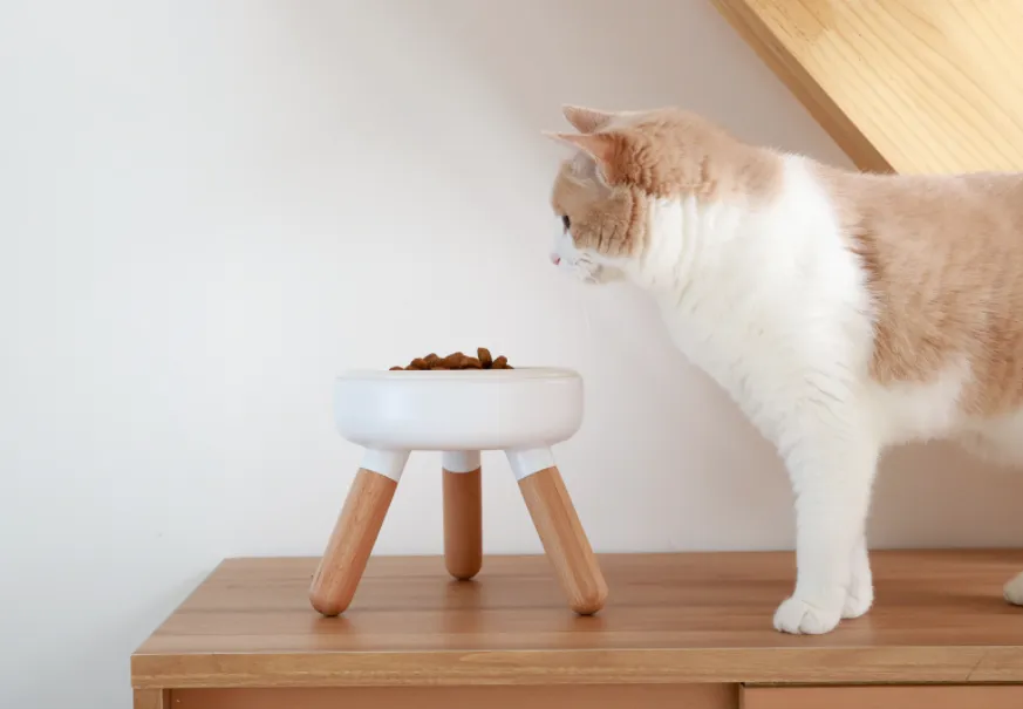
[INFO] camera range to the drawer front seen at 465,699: 85 centimeters
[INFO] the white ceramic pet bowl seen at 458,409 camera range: 87 centimeters
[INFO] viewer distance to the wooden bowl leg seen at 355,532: 90 centimeters
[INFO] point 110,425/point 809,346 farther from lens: point 110,425
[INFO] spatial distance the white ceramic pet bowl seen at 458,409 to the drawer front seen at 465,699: 16 centimeters
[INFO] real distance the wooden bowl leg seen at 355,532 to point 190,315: 29 centimeters
